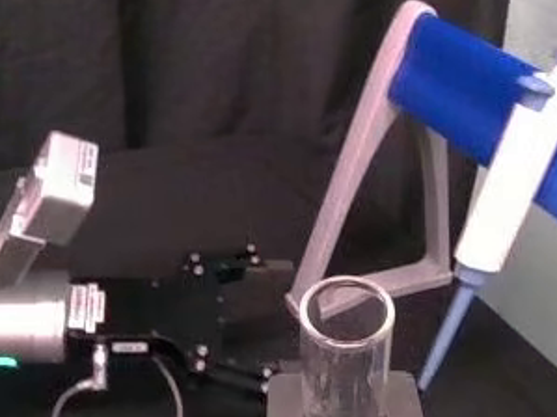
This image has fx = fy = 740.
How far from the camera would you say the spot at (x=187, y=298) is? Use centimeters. Approximately 47.7 centimeters.
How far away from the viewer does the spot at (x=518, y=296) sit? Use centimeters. Estimated at 106.7 centimeters.
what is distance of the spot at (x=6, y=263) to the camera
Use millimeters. Somewhere near 386 millimeters.
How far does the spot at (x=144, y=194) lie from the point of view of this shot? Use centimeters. Its depth is about 81.1 centimeters.
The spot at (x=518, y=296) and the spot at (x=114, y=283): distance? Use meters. Estimated: 0.751 meters.
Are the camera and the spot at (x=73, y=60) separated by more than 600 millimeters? Yes
